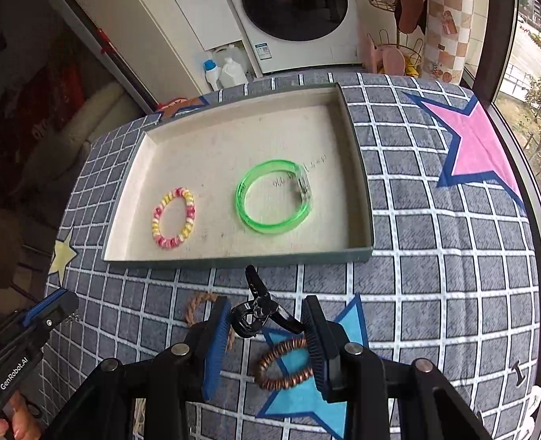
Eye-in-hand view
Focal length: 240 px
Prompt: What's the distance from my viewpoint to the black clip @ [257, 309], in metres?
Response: around 0.121 metres

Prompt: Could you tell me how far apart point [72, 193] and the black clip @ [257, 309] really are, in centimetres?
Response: around 51.4 centimetres

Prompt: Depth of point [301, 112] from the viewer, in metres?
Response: around 0.291 metres

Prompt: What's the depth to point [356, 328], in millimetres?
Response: around 176 millimetres

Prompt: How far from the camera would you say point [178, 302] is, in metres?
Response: around 0.228 metres

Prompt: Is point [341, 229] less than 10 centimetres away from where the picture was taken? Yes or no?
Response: no

